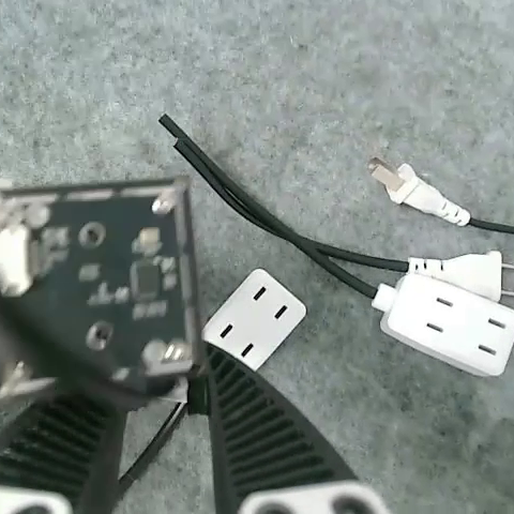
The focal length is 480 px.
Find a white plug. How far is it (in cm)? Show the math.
Position in the image: (454, 326)
Opposite edges: (430, 354), (458, 287)
Apparent size = √((458 - 430)² + (354 - 287)²) = 73 px
Physical size ≈ 3.1 cm
Distance = focal length · physical size / apparent size = 480 · 3.1 / 73 = 20.4 cm
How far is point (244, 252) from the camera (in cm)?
23.6
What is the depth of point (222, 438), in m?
0.092
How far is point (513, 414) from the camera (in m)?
0.216
